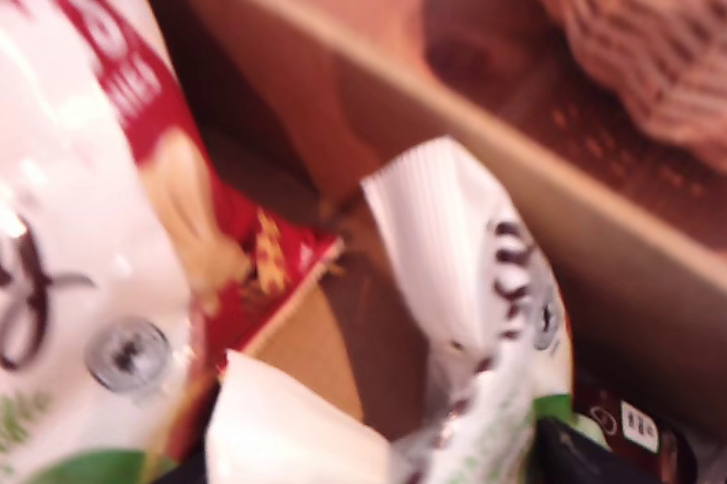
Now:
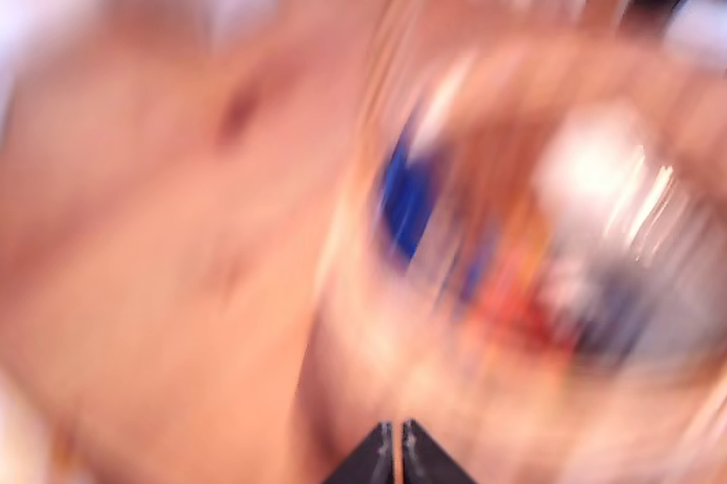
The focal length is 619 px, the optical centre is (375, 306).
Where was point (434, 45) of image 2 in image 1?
out of view
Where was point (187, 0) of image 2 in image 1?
out of view
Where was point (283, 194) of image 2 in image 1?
out of view
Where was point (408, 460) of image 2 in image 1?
on the gripper
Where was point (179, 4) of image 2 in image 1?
out of view
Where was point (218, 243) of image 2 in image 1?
out of view
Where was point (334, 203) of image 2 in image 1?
out of view
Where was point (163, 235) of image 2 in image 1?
out of view
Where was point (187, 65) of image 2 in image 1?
out of view
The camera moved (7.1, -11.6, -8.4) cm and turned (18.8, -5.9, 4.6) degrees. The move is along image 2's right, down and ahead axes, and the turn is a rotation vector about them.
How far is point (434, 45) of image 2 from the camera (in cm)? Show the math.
Match in image 1: out of view, so can't triangulate
Estimated depth ~ 55.9 cm
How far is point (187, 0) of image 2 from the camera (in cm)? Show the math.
Match in image 1: out of view, so can't triangulate
Estimated depth ~ 49.3 cm
